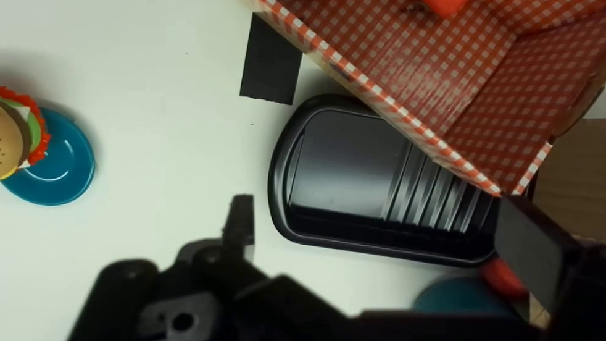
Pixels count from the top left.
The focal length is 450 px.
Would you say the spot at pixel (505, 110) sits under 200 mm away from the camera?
no

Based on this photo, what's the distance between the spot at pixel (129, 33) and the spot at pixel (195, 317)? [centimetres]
33.6 cm

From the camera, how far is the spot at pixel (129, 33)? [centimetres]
38.6 cm

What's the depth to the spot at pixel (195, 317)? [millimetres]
116 mm

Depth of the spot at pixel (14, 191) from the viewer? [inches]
16.9 in

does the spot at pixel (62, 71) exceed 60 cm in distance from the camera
no

